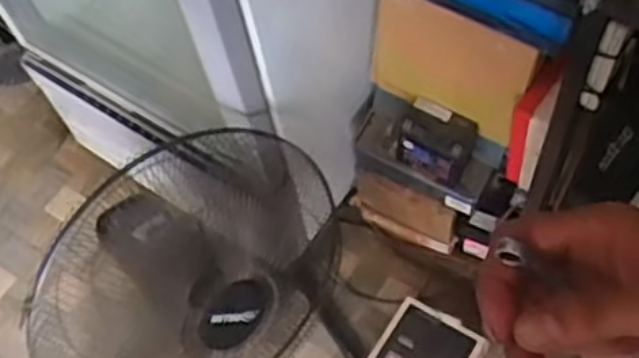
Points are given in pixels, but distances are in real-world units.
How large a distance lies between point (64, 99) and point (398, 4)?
0.663 meters

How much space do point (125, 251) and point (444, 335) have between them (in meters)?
0.594

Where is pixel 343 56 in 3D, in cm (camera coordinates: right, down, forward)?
(4.5, -19.9, 139.4)

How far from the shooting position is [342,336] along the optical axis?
1543mm

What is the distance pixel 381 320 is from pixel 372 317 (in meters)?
0.019

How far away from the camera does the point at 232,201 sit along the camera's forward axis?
4.660 ft

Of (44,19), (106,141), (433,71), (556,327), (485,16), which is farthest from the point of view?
(106,141)

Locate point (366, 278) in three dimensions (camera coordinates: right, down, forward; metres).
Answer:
(0.095, 0.195, 1.600)

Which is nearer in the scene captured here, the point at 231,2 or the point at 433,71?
the point at 231,2

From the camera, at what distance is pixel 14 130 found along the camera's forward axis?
1.775 m

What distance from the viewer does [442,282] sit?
1591 mm

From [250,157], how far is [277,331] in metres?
0.390

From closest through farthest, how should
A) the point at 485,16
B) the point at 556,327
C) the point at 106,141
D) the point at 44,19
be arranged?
1. the point at 556,327
2. the point at 485,16
3. the point at 44,19
4. the point at 106,141

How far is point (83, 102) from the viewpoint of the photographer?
150.4 centimetres

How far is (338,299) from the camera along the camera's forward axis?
157.4 centimetres

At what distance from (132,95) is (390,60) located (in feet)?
1.404

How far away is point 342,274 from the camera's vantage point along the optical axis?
1585mm

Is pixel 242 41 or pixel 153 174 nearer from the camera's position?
pixel 242 41

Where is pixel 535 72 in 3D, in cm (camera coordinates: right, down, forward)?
(31.2, -15.2, 118.6)

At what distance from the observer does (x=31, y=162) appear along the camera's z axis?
174.9 centimetres

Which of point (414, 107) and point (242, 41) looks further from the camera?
point (414, 107)

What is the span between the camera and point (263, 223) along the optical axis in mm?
1467

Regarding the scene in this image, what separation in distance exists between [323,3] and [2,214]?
31.98 inches
